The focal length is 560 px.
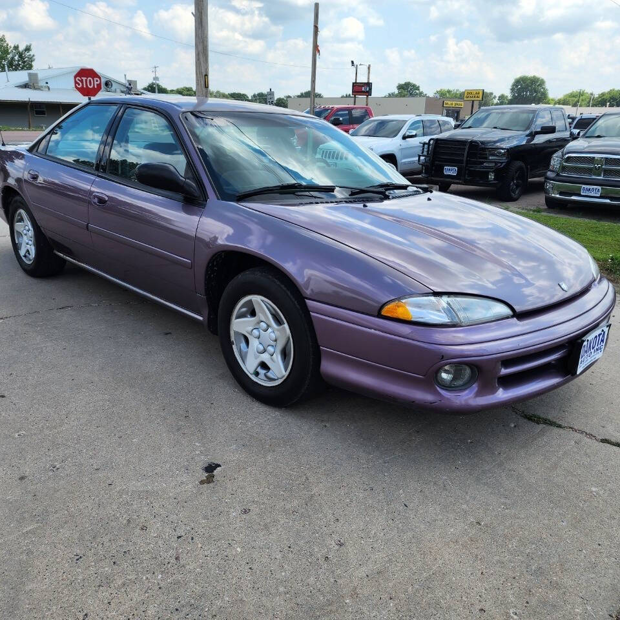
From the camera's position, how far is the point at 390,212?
9.87 ft

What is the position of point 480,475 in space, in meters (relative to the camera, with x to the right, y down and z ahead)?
(0.74, 0.72, 2.43)

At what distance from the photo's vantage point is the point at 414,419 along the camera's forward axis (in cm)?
288

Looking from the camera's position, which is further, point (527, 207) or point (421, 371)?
point (527, 207)

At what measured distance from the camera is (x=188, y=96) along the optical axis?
420 cm

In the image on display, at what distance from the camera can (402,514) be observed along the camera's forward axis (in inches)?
85.7

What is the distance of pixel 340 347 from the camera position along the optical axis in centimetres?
248

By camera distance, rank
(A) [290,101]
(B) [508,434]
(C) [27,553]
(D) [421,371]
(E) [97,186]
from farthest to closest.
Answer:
1. (A) [290,101]
2. (E) [97,186]
3. (B) [508,434]
4. (D) [421,371]
5. (C) [27,553]

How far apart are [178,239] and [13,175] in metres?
2.40

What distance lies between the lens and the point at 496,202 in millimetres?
10102

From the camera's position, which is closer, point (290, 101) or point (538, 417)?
point (538, 417)

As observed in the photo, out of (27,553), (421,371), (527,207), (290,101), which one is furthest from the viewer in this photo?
(290,101)

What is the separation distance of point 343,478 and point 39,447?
1373 millimetres

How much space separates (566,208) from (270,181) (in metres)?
7.78

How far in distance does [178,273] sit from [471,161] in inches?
316

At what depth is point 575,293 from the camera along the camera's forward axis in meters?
2.71

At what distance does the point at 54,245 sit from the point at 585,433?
12.9 feet

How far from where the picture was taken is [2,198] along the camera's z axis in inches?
197

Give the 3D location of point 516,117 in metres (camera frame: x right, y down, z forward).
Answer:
(4.00, -3.73, 10.82)

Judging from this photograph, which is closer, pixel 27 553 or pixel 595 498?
pixel 27 553

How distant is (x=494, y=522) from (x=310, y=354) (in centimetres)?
104

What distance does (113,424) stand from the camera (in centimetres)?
274

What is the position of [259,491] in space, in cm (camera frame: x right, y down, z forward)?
(-20, 74, 228)
